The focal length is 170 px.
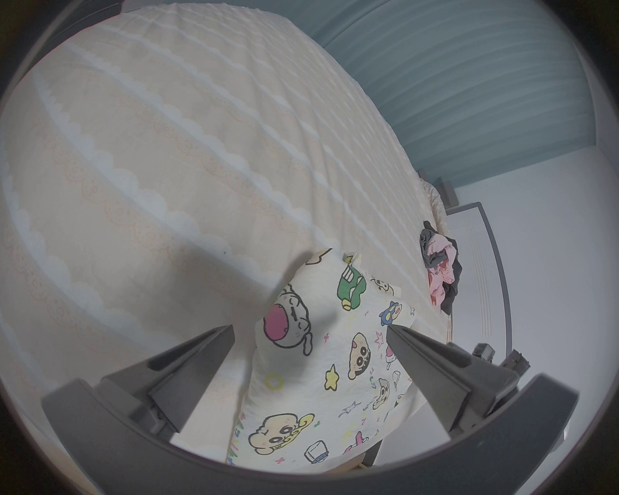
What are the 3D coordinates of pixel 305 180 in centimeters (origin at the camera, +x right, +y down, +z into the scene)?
(-0.4, -8.2, 19.8)

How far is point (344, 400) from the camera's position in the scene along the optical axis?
0.390ft

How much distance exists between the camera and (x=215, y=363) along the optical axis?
0.228ft

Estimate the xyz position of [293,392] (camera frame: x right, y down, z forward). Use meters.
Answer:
(-0.010, 0.099, 0.092)

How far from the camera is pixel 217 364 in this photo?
7.2 cm

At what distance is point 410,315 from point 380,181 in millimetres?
321

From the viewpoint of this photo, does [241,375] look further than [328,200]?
No

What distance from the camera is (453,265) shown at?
711 mm

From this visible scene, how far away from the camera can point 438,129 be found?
3.127 ft

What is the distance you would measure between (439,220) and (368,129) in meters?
0.872

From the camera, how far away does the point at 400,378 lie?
21.4 cm

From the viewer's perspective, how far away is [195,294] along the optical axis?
99 millimetres

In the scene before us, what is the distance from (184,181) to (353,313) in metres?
0.185

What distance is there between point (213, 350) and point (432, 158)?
191.2cm

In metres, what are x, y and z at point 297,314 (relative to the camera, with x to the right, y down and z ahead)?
(-0.008, 0.049, 0.116)

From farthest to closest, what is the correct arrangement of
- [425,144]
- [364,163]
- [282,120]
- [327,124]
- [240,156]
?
[425,144] > [364,163] > [327,124] > [282,120] > [240,156]

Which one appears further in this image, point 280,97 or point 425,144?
point 425,144

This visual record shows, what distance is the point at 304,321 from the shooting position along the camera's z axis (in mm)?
116

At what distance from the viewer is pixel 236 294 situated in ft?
0.391

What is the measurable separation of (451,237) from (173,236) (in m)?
1.698

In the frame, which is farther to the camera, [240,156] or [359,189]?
[359,189]

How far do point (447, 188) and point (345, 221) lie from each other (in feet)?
6.003

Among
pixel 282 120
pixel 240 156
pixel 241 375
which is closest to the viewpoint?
pixel 241 375
